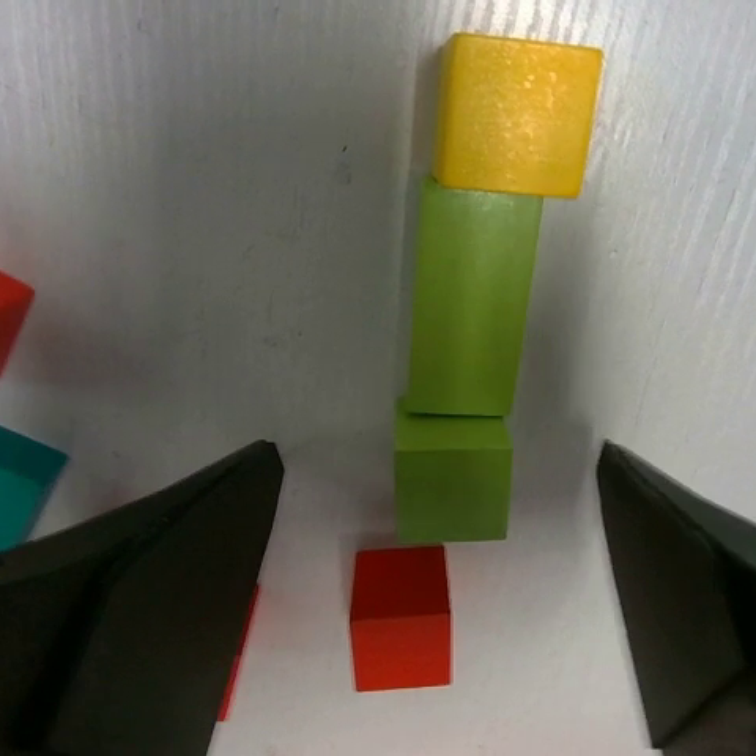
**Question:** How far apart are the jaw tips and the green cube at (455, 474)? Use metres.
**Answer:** approx 0.019 meters

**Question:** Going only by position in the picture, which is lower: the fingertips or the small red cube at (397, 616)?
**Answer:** In the picture, the small red cube at (397, 616) appears lower than the fingertips.

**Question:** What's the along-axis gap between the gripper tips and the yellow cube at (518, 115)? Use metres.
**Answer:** Close to 0.019 meters.

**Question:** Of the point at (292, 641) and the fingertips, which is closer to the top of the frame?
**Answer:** The fingertips are nearer the top of the frame than the point at (292, 641).

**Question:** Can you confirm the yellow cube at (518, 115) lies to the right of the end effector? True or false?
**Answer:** True

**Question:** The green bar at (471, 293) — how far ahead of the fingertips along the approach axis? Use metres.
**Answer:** The green bar at (471, 293) is 0.013 meters ahead.

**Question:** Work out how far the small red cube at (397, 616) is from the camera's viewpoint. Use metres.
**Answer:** The depth is 0.147 meters.

